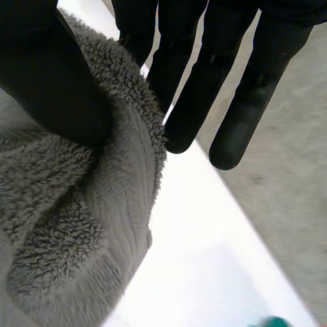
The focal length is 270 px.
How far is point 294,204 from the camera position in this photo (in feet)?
2.055

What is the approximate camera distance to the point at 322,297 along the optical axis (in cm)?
61.3

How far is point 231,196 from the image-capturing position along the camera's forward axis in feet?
2.269

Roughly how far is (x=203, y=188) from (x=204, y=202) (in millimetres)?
43

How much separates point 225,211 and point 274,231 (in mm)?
143

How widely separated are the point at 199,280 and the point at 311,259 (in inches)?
13.90

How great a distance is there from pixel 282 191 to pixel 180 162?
24.7 cm

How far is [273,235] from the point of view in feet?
2.145

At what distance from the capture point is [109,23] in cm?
79.0

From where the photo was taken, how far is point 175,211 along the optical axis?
0.446 metres

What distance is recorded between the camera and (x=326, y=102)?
1.909 feet

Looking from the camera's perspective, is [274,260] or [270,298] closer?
[270,298]

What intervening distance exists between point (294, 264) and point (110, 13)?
2.818 ft

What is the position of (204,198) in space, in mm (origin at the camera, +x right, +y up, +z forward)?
(81, -70, 560)

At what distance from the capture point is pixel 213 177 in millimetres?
665

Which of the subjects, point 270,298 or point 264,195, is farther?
point 264,195

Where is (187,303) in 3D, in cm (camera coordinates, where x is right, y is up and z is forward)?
(2.9, -17.5, 34.5)

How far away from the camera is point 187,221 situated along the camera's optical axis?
1.510ft

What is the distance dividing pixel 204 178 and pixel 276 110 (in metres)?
0.222

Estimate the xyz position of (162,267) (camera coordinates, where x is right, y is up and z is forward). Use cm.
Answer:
(-0.2, -13.2, 34.9)

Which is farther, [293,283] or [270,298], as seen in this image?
[293,283]
